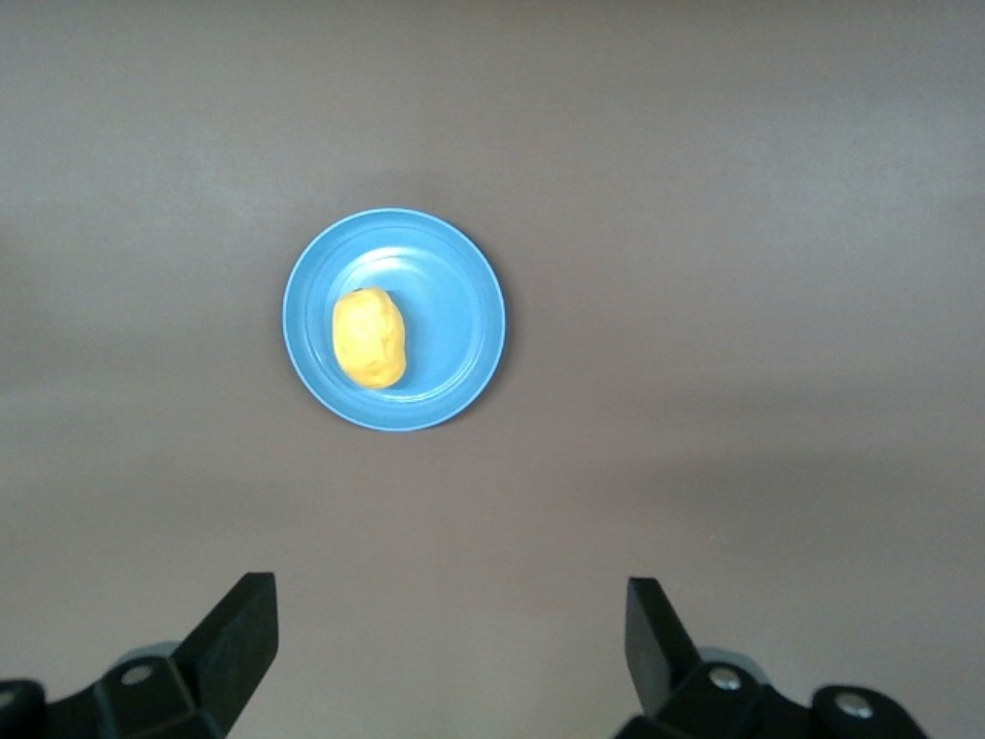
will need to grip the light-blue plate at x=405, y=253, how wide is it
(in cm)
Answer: 20.0
